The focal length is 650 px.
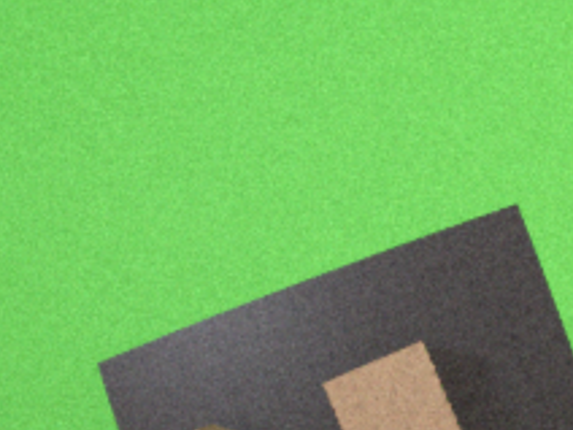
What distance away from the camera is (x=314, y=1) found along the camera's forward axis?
471 mm

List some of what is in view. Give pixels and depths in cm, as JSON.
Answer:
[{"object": "box", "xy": [395, 417], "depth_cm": 31.6}]

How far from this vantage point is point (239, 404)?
0.419 metres

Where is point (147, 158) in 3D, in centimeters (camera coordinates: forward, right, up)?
(47.3, -10.3, 4.3)

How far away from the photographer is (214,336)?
0.432m

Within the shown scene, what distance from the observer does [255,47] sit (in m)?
0.473

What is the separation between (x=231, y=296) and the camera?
43.6cm

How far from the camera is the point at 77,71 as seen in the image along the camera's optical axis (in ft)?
1.658

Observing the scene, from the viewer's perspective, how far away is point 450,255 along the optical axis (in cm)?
40.9

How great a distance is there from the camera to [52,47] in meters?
0.517

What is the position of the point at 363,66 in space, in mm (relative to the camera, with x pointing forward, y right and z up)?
(451, 51, 105)
